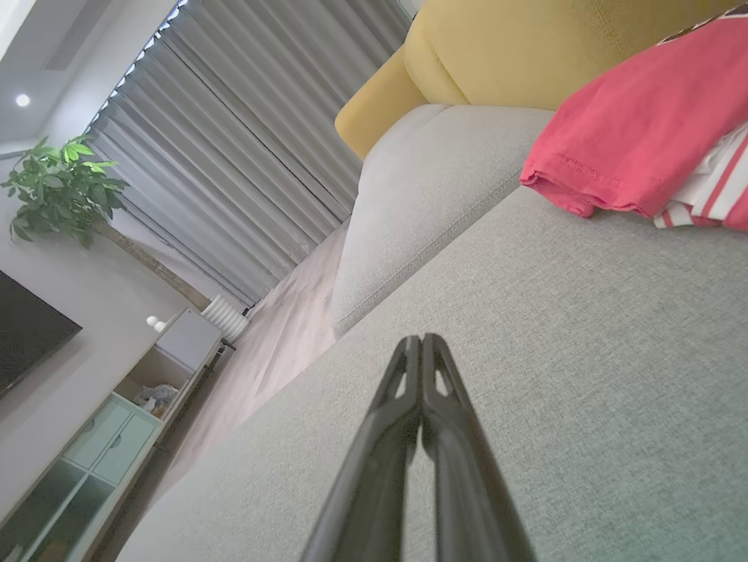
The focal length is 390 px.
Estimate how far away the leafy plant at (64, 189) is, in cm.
276.9
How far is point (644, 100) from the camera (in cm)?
23.5
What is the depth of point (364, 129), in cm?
258.9
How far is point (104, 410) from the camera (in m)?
2.01
